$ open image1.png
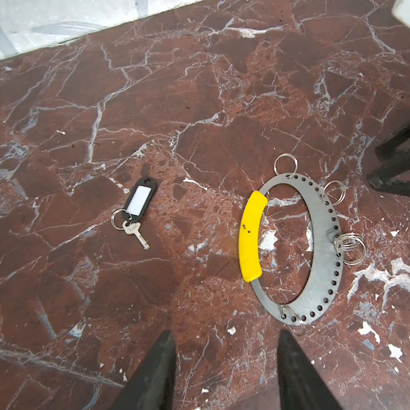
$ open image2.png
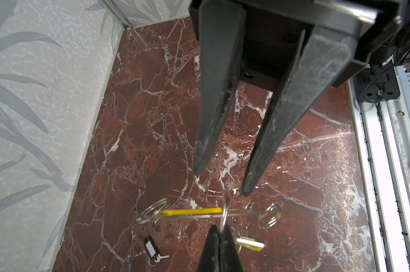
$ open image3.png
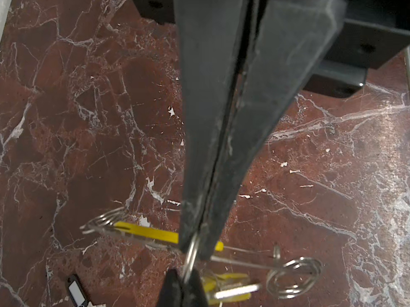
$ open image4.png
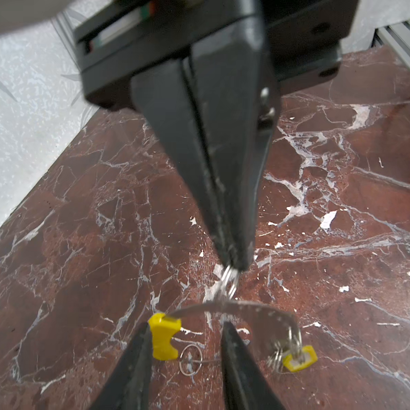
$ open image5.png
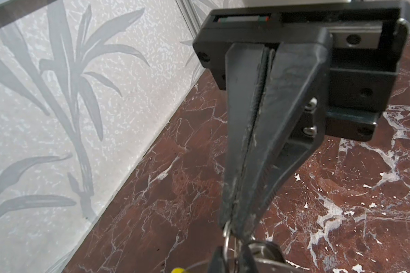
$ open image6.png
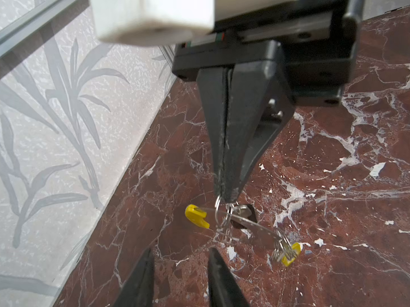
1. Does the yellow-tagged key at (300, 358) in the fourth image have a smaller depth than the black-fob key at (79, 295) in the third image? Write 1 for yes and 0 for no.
1
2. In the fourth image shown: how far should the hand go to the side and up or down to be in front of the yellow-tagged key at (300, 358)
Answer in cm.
9.4 to the right, 10.0 down
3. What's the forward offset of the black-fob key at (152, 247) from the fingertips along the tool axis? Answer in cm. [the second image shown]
18.4
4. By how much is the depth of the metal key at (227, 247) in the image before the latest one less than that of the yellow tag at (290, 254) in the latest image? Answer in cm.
17.4
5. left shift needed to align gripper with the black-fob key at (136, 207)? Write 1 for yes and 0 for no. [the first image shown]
1
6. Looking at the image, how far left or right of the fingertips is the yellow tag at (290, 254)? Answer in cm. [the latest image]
15.5 to the right
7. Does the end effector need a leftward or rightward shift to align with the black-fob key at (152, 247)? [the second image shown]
left
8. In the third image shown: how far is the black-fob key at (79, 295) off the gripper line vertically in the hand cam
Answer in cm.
28.8 down
